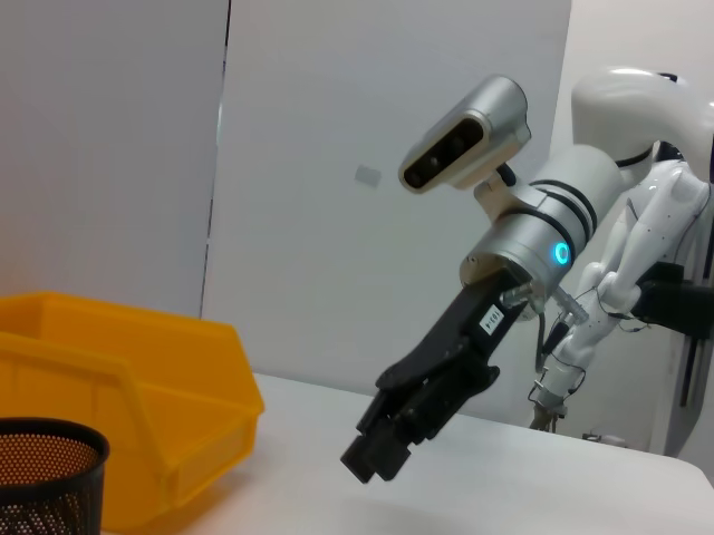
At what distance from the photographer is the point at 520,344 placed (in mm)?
780

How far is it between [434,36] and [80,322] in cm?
49.5

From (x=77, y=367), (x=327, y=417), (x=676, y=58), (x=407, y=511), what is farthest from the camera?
(x=676, y=58)

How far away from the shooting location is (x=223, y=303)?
86.9 centimetres

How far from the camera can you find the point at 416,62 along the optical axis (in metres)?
0.789

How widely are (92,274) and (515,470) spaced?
1.451 feet

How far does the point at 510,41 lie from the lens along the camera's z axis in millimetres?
764

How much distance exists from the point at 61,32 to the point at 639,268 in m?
1.648

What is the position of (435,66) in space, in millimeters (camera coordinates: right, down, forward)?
(99, -235, 785)

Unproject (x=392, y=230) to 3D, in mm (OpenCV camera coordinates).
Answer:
(51, -48, 811)

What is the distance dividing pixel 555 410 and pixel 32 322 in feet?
5.705

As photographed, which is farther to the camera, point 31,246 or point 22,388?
point 31,246

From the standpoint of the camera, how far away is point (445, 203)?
79.5 centimetres

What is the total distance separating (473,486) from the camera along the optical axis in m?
0.581

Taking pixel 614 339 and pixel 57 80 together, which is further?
pixel 614 339

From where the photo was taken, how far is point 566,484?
0.610m

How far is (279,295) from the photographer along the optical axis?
2.791 ft

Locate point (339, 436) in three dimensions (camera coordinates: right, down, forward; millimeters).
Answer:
(-10, 161, 659)

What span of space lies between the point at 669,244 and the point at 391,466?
166.4 centimetres

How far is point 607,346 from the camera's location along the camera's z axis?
8.127 feet

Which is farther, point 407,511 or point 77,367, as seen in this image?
point 407,511

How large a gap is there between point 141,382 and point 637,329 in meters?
2.235

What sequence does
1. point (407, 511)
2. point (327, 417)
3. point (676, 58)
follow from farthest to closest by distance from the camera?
point (676, 58) → point (327, 417) → point (407, 511)
